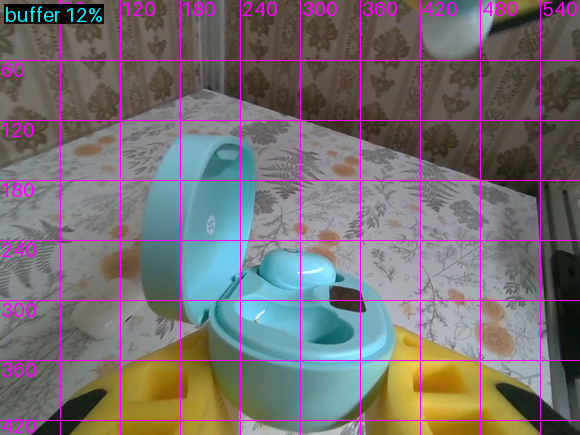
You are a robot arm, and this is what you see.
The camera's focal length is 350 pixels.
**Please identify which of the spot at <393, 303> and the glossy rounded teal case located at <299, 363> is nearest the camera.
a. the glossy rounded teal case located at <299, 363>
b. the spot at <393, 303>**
a

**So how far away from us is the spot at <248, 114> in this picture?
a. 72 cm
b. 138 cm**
a

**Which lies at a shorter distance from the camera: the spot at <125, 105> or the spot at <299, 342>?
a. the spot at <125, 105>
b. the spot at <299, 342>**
b

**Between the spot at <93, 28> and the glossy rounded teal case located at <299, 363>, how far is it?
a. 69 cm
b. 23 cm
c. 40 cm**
a

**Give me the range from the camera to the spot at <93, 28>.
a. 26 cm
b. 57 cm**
b

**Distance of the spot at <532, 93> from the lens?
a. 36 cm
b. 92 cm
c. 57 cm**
c

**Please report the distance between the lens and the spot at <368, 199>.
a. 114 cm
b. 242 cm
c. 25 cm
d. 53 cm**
d

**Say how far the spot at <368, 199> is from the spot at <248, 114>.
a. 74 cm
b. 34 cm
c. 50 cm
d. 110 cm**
b

